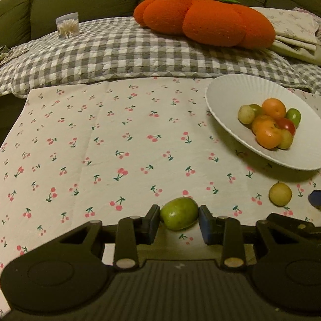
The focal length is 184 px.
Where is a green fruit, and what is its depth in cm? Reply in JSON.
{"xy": [179, 213], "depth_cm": 14.4}
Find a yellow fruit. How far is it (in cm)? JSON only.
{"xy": [280, 194], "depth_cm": 18.1}
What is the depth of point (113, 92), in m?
0.29
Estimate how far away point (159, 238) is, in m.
0.16
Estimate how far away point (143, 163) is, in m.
0.21
